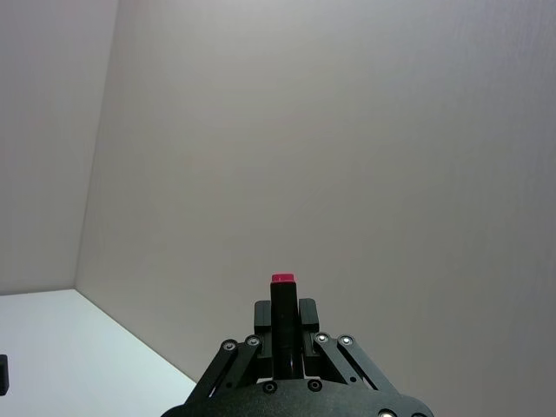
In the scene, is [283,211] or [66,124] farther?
[66,124]

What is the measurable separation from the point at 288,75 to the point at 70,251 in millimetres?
608

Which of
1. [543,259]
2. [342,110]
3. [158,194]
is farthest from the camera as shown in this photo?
[158,194]

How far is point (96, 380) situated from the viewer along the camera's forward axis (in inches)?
18.87

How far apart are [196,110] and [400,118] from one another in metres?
0.328

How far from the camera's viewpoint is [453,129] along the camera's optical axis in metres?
0.322

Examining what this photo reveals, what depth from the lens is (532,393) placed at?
0.275 meters

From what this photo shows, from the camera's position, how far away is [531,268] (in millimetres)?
279

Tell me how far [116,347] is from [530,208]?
0.591 m

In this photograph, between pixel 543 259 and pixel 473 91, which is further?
pixel 473 91

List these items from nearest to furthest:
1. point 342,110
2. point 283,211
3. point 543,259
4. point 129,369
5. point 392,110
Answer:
point 543,259 → point 392,110 → point 342,110 → point 283,211 → point 129,369

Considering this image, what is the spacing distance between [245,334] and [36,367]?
0.304 m

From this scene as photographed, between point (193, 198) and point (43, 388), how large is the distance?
1.067ft

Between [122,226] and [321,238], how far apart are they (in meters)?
0.454

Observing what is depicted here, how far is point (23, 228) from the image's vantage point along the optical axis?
658mm

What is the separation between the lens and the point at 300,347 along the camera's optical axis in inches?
5.65

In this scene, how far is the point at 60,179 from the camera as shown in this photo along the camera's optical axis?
684 millimetres

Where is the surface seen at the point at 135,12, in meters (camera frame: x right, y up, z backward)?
(-0.282, 0.397, -0.685)

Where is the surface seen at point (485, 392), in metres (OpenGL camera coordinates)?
(0.183, -0.160, -0.295)

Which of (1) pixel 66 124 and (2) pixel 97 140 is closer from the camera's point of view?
(1) pixel 66 124

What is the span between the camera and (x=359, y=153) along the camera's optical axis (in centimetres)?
38.3

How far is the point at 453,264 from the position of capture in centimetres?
31.7

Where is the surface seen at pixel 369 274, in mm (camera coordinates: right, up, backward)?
(101, -71, -368)
